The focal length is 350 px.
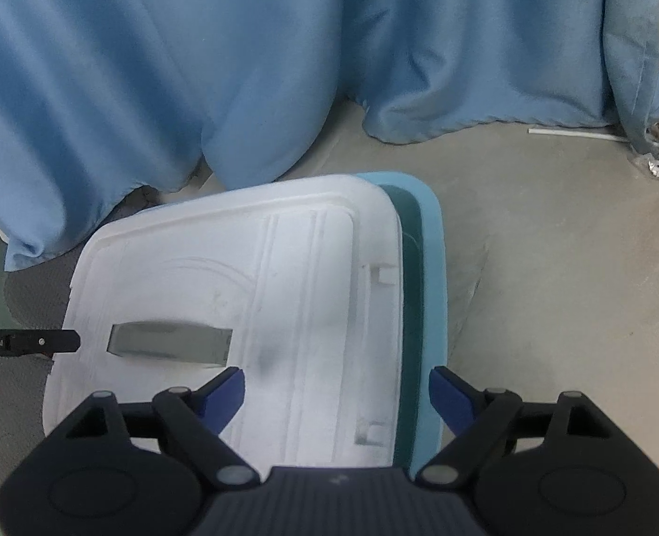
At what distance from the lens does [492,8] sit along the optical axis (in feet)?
1.136

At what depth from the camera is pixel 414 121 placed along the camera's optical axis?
0.507 meters

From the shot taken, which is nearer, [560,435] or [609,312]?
[560,435]

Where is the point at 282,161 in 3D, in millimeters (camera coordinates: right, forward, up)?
(-77, 556, 174)

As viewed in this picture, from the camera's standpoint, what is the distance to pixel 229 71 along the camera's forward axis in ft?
1.544

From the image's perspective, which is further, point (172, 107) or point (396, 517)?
point (172, 107)

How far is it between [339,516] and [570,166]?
0.540 m

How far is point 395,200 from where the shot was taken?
245 mm

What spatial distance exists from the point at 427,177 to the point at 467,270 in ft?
0.524

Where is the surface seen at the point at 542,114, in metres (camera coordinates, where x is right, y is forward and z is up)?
(0.339, 0.457, 0.256)

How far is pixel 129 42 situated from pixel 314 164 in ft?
1.346

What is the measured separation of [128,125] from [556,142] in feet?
2.467

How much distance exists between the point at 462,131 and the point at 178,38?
0.473 metres

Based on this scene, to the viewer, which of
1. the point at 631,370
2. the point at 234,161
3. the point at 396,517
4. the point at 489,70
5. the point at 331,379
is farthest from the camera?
the point at 234,161

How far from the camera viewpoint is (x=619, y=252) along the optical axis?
328 mm

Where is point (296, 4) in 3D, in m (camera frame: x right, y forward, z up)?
(-0.042, 0.335, 0.317)

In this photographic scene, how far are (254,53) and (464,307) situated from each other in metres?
0.434

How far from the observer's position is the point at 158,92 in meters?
0.547

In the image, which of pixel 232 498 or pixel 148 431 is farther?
pixel 148 431

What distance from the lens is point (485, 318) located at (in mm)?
348

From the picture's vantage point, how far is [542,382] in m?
0.293

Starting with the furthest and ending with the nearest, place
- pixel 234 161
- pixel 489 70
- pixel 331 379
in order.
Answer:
1. pixel 234 161
2. pixel 489 70
3. pixel 331 379

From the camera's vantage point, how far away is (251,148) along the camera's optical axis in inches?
21.19
